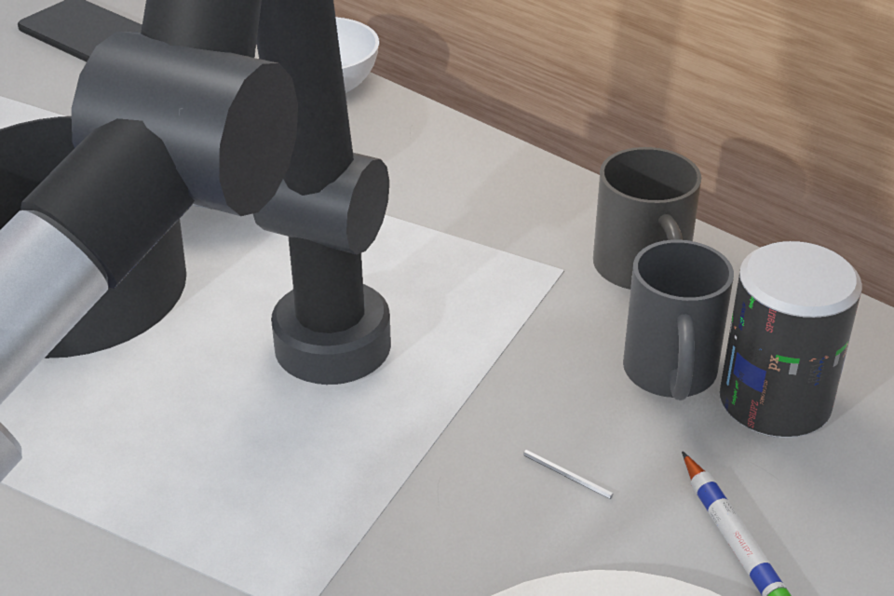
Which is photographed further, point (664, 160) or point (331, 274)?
point (664, 160)

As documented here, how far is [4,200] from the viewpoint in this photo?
100.8 cm

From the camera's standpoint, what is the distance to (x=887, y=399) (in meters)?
0.891

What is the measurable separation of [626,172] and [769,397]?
234 mm

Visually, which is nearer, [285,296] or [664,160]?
[285,296]

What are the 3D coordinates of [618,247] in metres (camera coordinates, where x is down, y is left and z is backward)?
(-0.037, -0.125, -0.968)

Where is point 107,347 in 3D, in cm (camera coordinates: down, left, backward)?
(3.5, 23.8, -93.2)

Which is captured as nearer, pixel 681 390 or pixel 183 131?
pixel 183 131

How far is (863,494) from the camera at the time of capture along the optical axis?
2.705ft

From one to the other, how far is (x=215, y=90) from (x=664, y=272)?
1.544ft

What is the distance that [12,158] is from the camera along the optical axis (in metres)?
0.996

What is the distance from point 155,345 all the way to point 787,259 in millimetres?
435

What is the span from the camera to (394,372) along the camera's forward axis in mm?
912

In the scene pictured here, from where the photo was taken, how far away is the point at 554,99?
1239 mm

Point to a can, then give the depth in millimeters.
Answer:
[789,338], 807 millimeters

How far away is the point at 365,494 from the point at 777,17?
505 mm

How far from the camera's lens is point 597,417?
87.9 centimetres

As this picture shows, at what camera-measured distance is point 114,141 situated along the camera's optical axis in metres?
0.505
